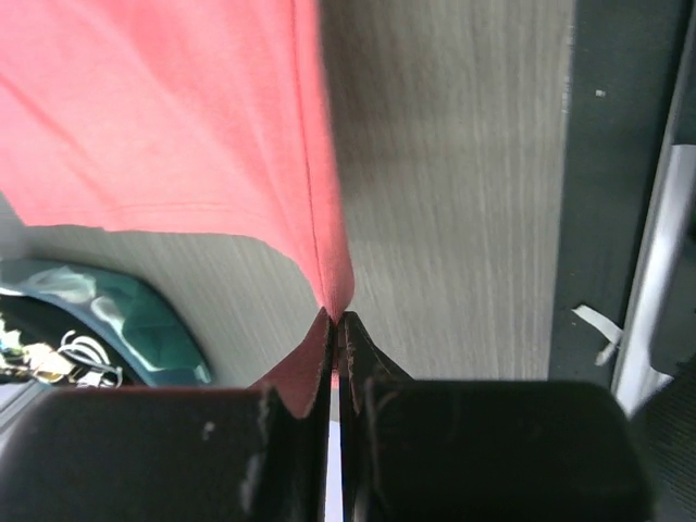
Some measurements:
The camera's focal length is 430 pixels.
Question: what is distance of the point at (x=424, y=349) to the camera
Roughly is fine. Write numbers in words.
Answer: Thirteen inches.

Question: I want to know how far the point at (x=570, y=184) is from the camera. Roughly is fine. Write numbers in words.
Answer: Eight inches.

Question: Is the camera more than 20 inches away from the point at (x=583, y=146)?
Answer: No.

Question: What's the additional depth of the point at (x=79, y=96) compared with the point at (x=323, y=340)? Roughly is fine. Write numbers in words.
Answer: Seven inches.

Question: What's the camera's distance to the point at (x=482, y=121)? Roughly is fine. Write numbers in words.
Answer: Eight inches.

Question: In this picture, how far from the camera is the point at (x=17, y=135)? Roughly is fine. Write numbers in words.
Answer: Fourteen inches.

